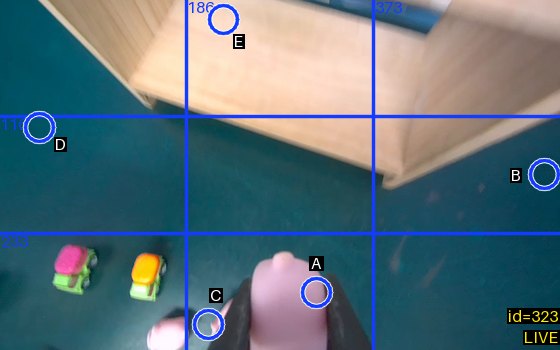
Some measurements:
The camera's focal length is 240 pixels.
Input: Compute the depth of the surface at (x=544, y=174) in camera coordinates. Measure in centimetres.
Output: 35.7 cm
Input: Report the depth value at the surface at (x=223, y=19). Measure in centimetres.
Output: 34.6 cm
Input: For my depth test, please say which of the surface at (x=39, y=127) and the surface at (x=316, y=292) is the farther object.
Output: the surface at (x=39, y=127)
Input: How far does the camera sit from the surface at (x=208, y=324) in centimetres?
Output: 32.1 cm
